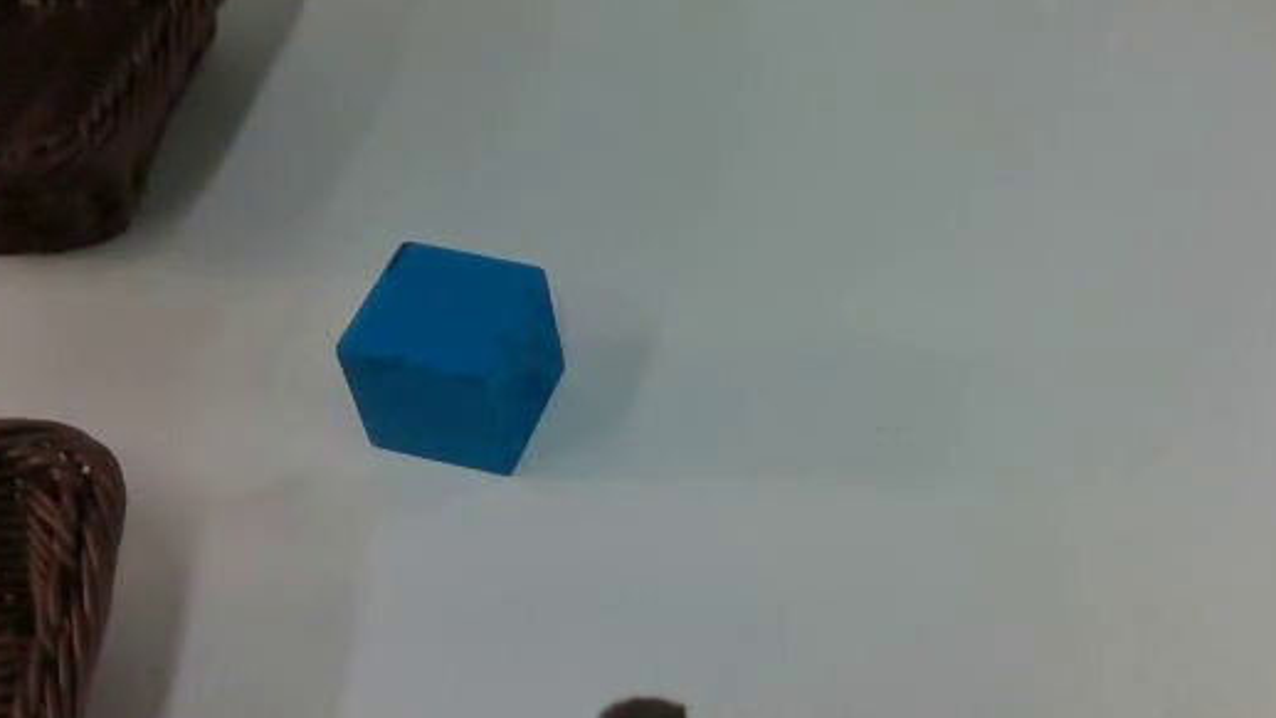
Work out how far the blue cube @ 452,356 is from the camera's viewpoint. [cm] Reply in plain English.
From the viewpoint of this photo, the blue cube @ 452,356 is 44.9 cm away.

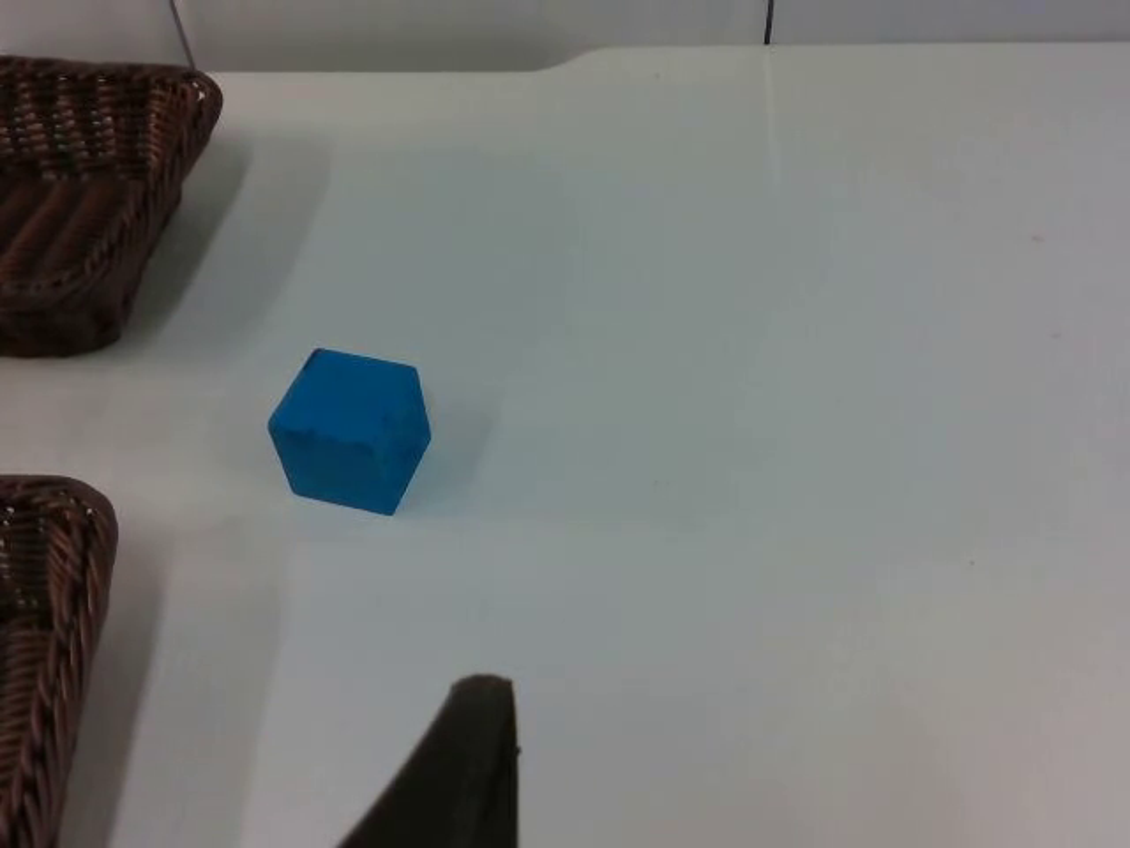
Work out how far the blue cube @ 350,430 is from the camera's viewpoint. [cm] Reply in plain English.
From the viewpoint of this photo, the blue cube @ 350,430 is 45.0 cm away.

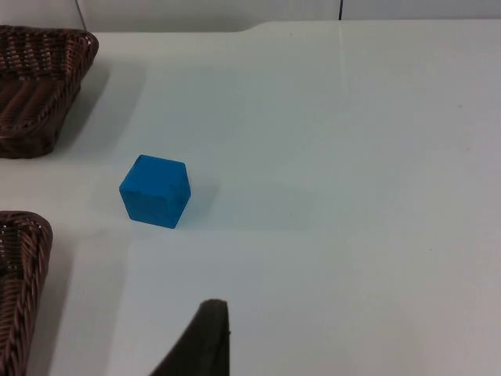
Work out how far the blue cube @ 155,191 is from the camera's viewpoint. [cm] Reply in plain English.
From the viewpoint of this photo, the blue cube @ 155,191 is 45.0 cm away.

